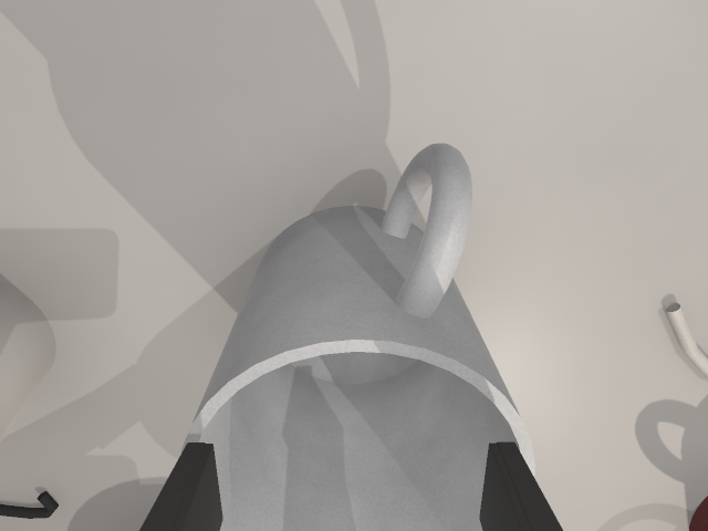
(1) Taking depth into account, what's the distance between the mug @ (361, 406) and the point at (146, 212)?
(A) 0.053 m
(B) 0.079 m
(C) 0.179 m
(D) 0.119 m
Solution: D
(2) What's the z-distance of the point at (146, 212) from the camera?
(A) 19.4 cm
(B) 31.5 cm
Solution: A
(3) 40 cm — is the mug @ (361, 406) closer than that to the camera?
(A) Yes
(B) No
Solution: A
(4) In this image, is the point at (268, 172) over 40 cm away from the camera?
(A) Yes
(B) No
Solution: B
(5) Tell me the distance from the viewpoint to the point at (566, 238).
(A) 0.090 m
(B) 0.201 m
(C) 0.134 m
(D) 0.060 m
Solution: B
